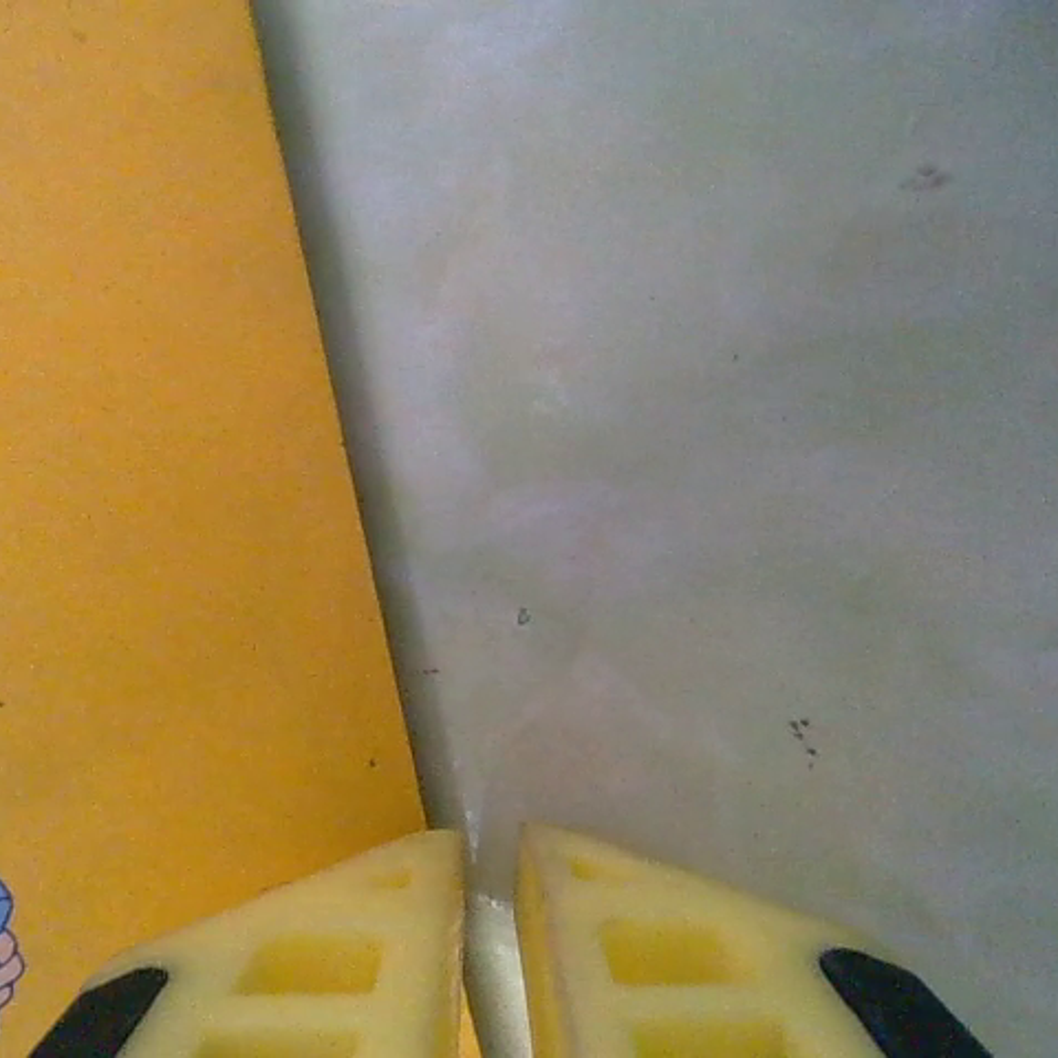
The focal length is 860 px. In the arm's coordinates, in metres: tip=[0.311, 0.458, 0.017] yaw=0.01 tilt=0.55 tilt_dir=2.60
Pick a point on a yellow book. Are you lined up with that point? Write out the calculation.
Yellow book: at (80, 695)
Spot straight below the gripper: (496, 861)
Offset right in the picture: about -0.032 m
Offset up in the picture: about 0.023 m
Picture right, in the arm's axes = (cos(yaw), sin(yaw)) = (cos(0.01), sin(0.01)) = (1.000, 0.010)
Picture up, in the arm's axes = (-sin(yaw), cos(yaw)) = (-0.010, 1.000)
Move = offset right * picture right + offset up * picture up = -0.032 * (1.000, 0.010) + 0.023 * (-0.010, 1.000) = (-0.032, 0.023) m
New position = tip + move = (0.311, 0.458) + (-0.032, 0.023) = (0.279, 0.481) m
Distance to move = sqrt((-0.032)^2 + 0.023^2) = 0.039 m
Lined up (within 0.02 m)? 0.039 >= 0.02, so no
